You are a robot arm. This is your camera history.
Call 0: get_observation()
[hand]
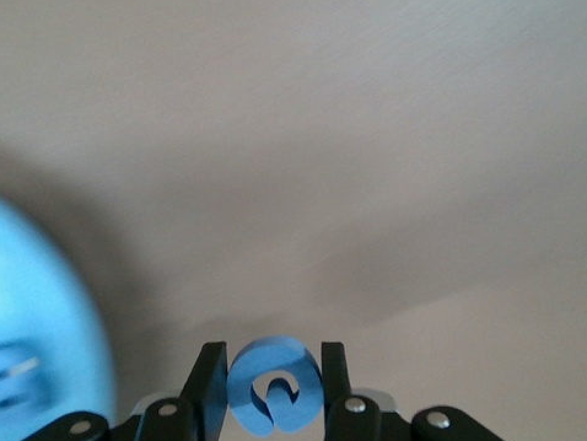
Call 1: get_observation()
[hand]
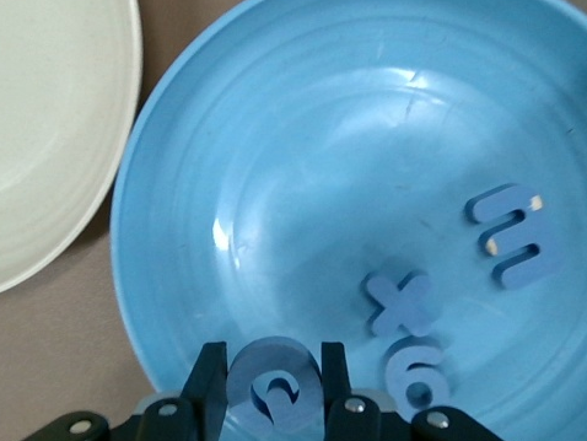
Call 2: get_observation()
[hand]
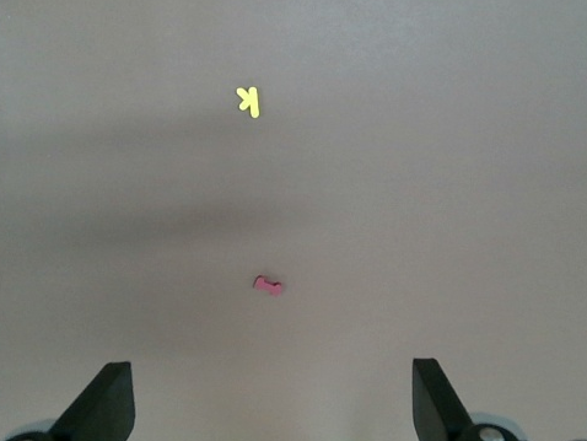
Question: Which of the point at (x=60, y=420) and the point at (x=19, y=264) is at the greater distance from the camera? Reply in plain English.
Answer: Comparing how far the point at (x=60, y=420) and the point at (x=19, y=264) are from the camera, the farther is the point at (x=19, y=264).

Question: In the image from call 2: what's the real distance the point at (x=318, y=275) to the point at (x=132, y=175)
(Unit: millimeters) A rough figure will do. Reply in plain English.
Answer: From the point at (x=318, y=275) to the point at (x=132, y=175) it is 252 millimetres.

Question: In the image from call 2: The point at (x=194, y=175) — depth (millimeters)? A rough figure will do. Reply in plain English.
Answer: The estimated depth of the point at (x=194, y=175) from the camera is 547 millimetres.

